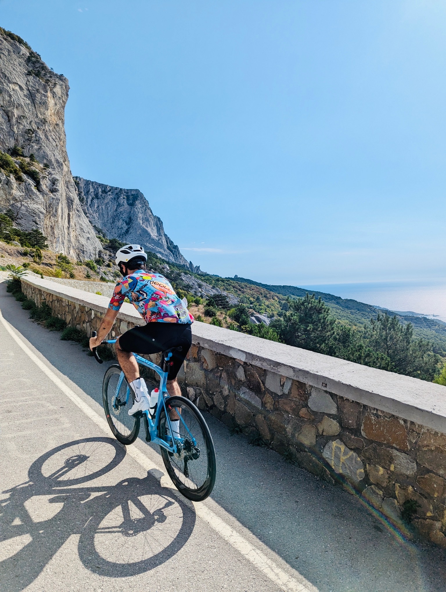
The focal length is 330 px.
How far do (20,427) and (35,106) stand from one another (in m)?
79.7

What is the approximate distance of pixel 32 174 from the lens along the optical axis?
57.0m

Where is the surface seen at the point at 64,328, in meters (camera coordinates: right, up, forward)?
(-4.21, -0.87, 8.70)

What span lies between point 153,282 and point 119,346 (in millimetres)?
642

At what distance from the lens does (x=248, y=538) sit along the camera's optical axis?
2262 mm

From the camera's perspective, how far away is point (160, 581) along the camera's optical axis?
74.5 inches

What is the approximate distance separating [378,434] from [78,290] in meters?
9.20

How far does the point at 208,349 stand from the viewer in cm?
409

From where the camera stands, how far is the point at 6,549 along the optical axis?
6.69 feet

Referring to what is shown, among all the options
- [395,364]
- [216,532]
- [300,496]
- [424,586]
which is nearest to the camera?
[424,586]

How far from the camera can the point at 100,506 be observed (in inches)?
97.6

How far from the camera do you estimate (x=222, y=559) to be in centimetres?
207

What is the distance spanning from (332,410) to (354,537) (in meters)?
0.87

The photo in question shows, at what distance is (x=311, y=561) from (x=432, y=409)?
1.24m

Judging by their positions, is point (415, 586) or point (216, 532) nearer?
point (415, 586)

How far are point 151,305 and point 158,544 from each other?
166 centimetres

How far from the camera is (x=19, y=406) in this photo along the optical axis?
423cm

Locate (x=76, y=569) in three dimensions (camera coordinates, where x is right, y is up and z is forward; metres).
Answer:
(-0.87, -1.63, 1.94)

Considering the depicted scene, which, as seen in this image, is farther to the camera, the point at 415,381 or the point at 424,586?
the point at 415,381

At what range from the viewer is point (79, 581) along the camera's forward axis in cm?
187

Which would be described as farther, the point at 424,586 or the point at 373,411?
the point at 373,411

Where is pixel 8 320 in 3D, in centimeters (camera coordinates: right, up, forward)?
(-682, -78, 1041)

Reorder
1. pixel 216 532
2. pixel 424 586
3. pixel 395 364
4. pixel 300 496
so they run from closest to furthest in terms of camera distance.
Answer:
pixel 424 586 → pixel 216 532 → pixel 300 496 → pixel 395 364
